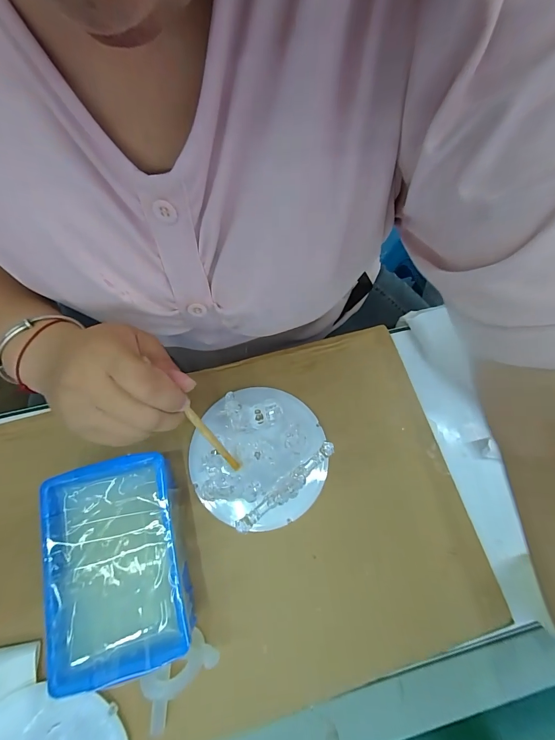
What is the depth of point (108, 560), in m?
0.236
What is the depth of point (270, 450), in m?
0.293
